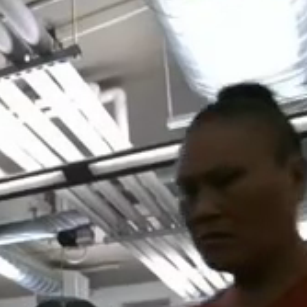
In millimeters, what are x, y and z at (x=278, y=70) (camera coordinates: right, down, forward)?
(454, -306, 2488)

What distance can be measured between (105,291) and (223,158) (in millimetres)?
4766

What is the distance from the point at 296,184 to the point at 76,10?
6.439ft

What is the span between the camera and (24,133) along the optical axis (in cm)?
267.8

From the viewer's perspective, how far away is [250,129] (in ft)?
2.50

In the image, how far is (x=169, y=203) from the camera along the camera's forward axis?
149.39 inches

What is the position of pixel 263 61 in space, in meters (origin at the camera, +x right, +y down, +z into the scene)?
(0.391, -0.335, 2.433)

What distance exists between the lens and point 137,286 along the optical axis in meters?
5.33

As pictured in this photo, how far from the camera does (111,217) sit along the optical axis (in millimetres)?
3764

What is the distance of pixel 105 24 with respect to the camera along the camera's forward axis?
2676mm

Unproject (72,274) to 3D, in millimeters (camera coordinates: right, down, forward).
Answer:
(-688, 1040, 5057)

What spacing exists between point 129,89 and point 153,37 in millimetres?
353

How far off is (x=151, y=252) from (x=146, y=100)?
53.71 inches

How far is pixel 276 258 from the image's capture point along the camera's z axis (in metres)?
0.75

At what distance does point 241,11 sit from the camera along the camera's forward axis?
7.212 feet

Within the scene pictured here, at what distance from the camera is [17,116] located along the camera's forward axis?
2.56 m
